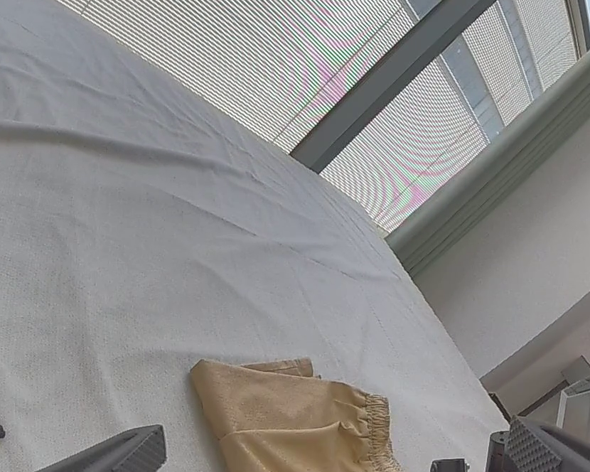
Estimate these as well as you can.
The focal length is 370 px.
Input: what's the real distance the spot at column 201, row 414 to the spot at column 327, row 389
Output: 0.17 meters.
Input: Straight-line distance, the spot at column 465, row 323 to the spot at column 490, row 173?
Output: 0.89 meters.
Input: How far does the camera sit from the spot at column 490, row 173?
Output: 1.87 meters.
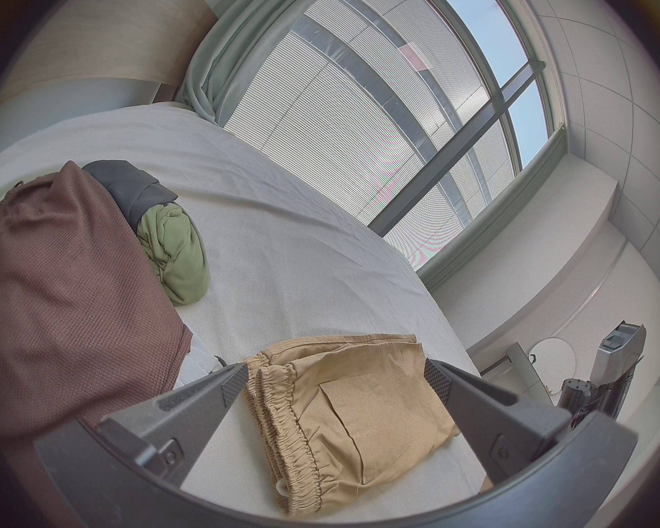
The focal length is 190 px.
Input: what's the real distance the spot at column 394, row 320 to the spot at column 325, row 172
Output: 1.04 meters.
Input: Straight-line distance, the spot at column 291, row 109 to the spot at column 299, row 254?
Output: 0.97 meters.
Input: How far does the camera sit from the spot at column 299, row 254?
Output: 0.42 meters.
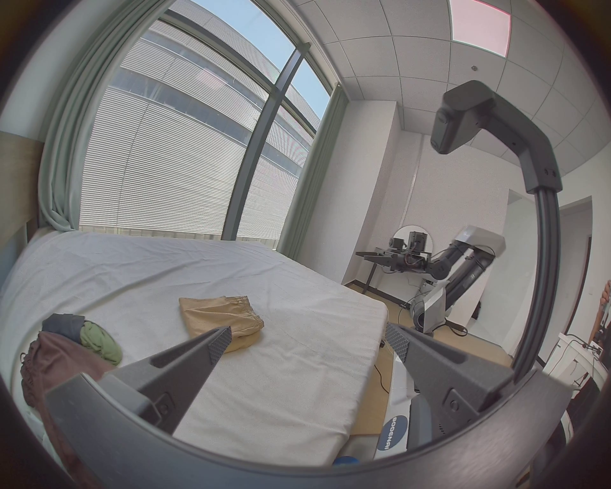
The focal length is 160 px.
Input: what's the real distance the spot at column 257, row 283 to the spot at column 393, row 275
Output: 2.34 meters.
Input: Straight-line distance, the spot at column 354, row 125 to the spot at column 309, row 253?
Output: 2.11 meters.
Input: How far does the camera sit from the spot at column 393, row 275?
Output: 2.46 meters.
